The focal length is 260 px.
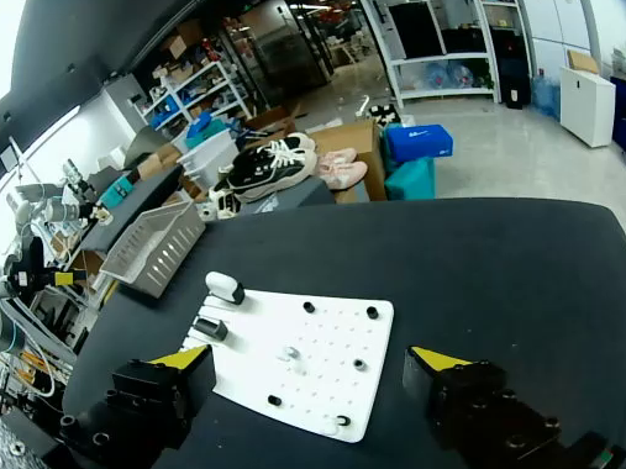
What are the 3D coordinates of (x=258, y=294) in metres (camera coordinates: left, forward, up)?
(0.079, 0.366, -0.087)

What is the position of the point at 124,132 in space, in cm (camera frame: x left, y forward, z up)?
(358.7, 375.8, 204.2)

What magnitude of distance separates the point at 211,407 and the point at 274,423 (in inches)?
3.88

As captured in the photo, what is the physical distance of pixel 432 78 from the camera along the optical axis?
92.80 inches

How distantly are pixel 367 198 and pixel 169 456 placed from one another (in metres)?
1.086

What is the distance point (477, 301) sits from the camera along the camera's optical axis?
0.782 feet

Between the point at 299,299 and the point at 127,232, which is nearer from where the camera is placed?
the point at 299,299

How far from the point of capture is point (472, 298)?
0.244 meters

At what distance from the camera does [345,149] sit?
3.400 ft

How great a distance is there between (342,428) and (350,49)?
6.183 m

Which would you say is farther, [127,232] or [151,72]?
[151,72]

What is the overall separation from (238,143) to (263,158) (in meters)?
1.955

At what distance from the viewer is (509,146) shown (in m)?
1.508

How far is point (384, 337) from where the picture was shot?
0.250m

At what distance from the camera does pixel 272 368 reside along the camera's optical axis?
0.272m

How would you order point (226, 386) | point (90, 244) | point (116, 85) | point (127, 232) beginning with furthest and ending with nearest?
point (116, 85)
point (90, 244)
point (127, 232)
point (226, 386)

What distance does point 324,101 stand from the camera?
3.677 metres

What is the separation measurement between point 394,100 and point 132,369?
340.0 cm

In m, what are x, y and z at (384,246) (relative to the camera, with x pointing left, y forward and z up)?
(-0.098, 0.349, -0.015)

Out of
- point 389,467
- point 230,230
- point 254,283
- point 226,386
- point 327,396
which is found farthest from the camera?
point 230,230

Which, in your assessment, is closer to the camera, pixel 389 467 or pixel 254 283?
pixel 389 467

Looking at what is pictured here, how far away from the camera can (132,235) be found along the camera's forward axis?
69.7cm

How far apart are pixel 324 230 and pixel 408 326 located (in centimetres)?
21.5
